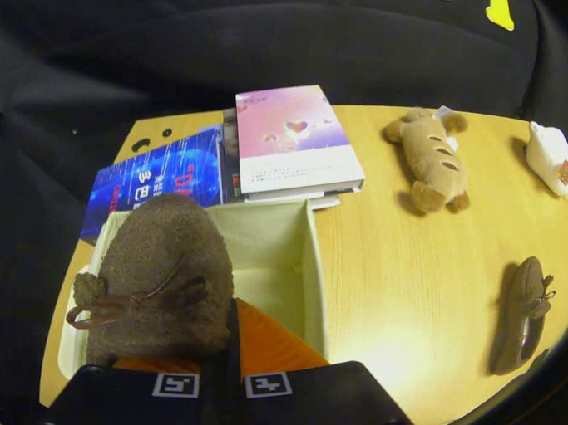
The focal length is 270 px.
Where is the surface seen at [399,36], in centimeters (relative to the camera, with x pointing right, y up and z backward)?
(28.4, 41.7, -43.5)

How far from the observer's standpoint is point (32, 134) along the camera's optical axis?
1.629 ft

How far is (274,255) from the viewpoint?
32.1 centimetres

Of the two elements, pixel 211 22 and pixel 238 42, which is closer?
pixel 211 22

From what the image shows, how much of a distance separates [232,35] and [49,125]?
0.591m

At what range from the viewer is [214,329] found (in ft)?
0.339

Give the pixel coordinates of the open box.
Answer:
[313, 273]

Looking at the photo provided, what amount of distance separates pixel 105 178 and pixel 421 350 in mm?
631

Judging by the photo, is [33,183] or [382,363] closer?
[382,363]

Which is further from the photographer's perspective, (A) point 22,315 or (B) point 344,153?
(A) point 22,315

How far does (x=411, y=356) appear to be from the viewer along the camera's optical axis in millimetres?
290

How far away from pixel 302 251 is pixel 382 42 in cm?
52.2

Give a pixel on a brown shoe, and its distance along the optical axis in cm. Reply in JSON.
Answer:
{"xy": [162, 280], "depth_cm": 11.3}

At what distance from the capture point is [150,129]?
1.899 ft

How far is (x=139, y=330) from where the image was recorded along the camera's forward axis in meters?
0.092

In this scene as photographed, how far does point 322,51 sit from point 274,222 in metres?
0.457

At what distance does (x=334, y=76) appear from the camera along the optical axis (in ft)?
1.749

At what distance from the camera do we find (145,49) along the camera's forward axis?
0.421 m

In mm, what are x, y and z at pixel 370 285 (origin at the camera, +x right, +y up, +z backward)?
(123, -114, -353)
